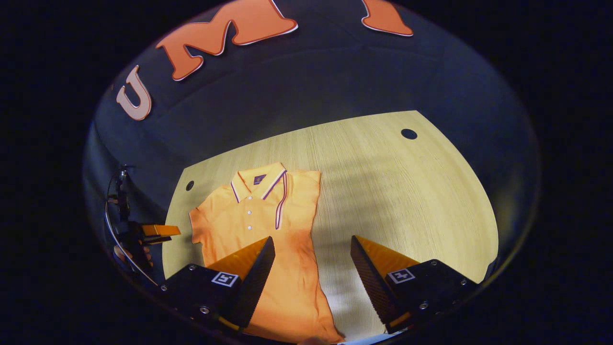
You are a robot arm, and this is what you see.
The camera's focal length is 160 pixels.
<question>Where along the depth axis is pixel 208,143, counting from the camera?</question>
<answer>Approximately 0.501 m.</answer>
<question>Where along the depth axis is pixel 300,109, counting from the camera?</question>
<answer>Approximately 0.432 m.</answer>
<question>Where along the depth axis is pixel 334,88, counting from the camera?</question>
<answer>Approximately 0.364 m.</answer>
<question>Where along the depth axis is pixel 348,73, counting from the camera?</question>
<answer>Approximately 0.314 m.</answer>
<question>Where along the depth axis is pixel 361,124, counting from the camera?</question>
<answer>Approximately 0.455 m.</answer>
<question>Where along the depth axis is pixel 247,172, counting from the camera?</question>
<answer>Approximately 0.437 m.</answer>
